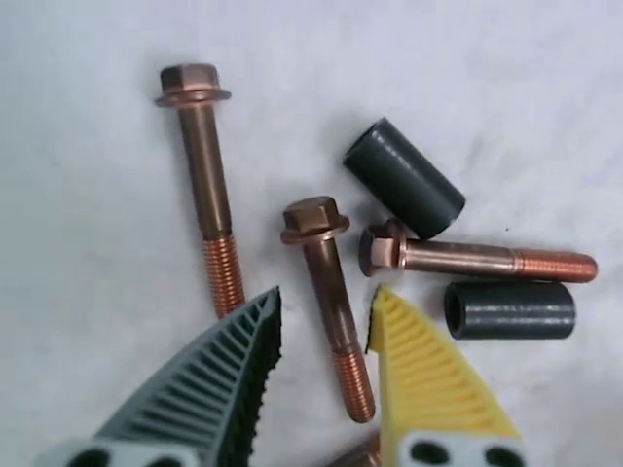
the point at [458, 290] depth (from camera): 0.124 m
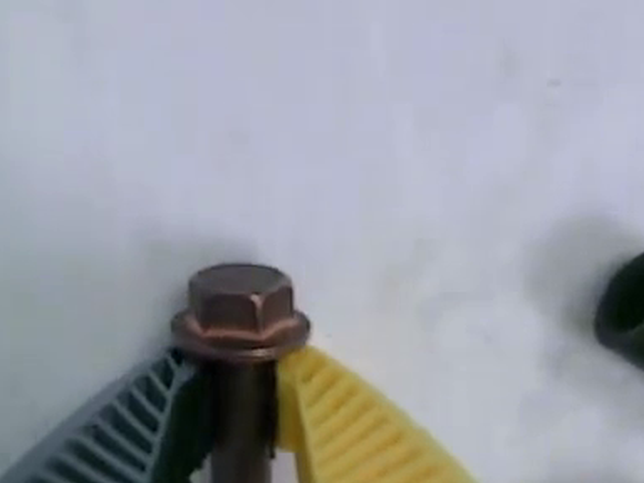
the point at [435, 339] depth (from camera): 0.114 m
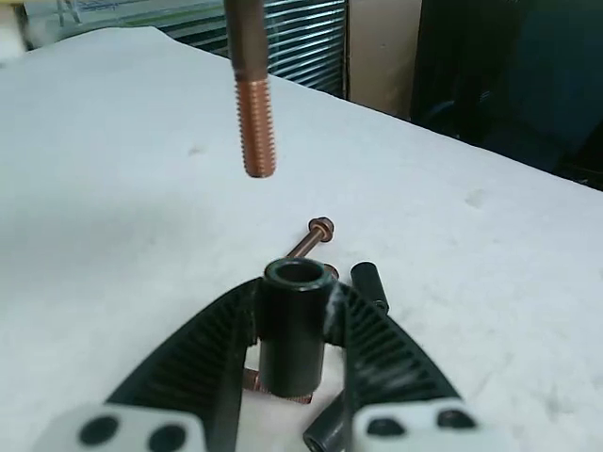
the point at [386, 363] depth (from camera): 0.091 m
